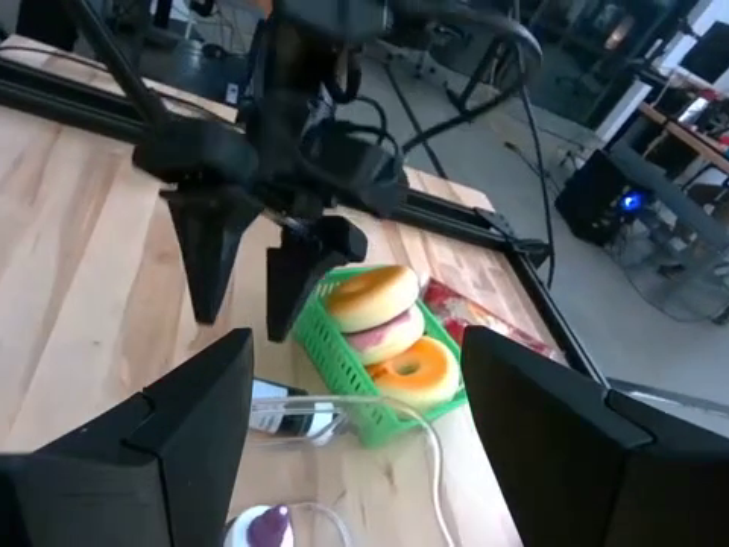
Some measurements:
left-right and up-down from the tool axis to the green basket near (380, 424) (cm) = right by 3.2, down by 18.0
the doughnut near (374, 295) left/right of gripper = right
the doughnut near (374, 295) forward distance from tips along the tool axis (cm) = 26.6
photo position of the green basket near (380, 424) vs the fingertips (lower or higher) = lower
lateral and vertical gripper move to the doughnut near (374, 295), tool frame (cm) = right by 3.0, down by 10.2
